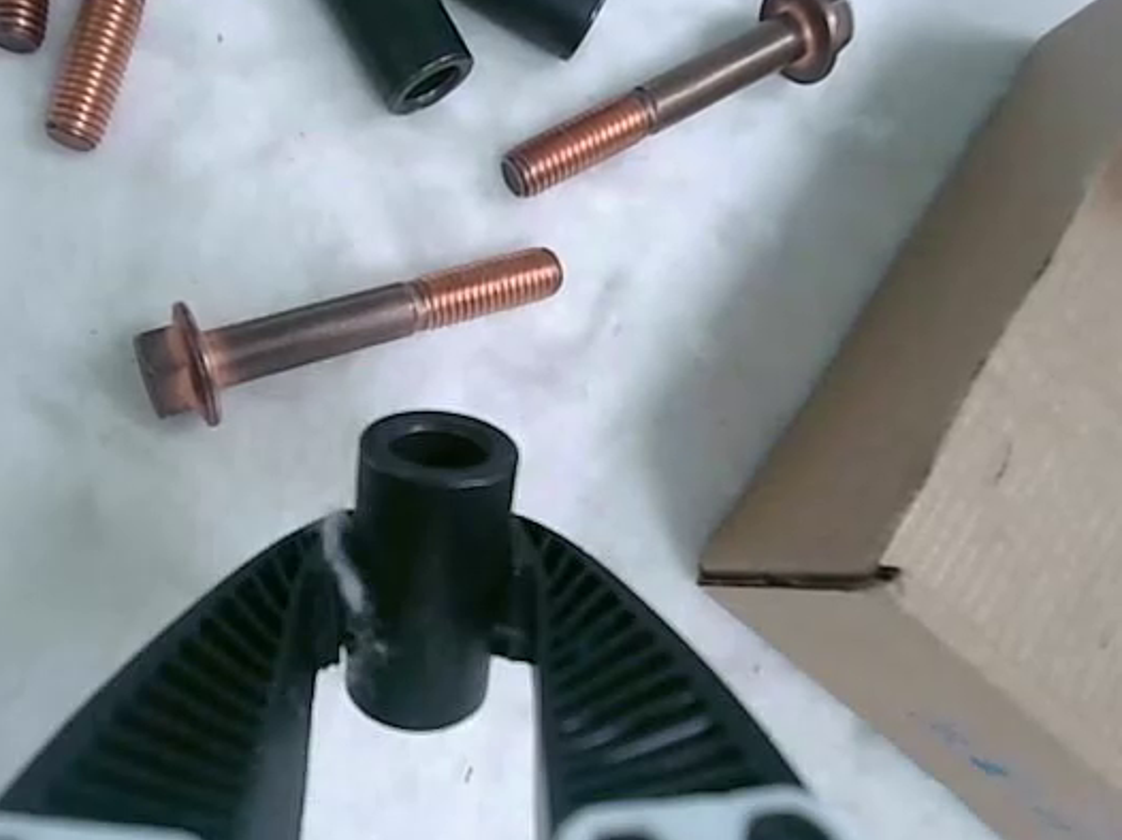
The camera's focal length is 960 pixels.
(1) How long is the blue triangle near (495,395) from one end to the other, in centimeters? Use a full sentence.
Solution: I don't see the blue triangle anywhere in the frame.
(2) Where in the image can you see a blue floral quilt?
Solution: I can't see the blue floral quilt here.
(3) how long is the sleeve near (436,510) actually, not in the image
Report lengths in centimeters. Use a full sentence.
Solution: The real-world length of the sleeve near (436,510) comes to approximately 4.1 centimetres.
